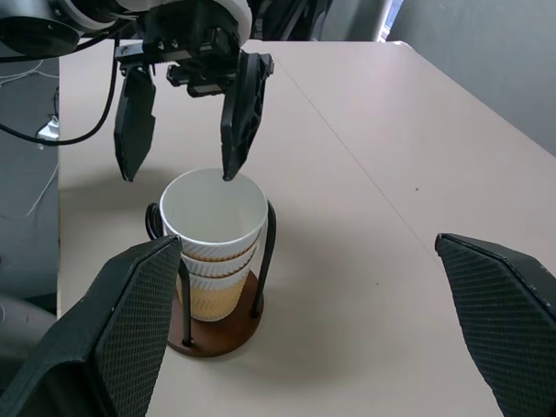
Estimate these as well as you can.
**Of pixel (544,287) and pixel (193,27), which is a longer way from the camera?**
Pixel (193,27)

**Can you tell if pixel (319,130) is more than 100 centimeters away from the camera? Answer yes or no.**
No

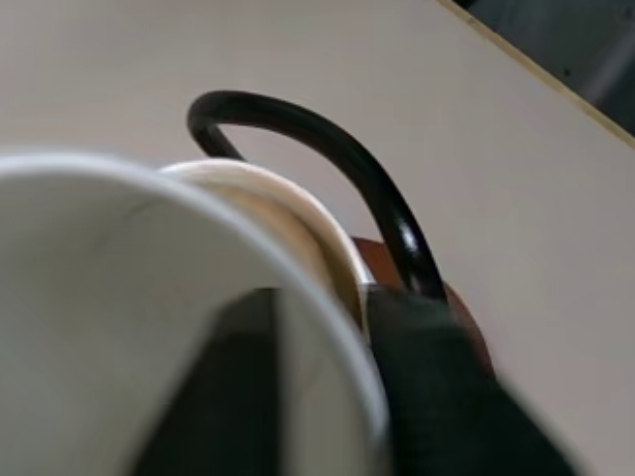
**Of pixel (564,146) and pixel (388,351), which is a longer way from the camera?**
Pixel (564,146)

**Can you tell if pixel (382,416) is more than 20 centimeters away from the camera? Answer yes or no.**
No

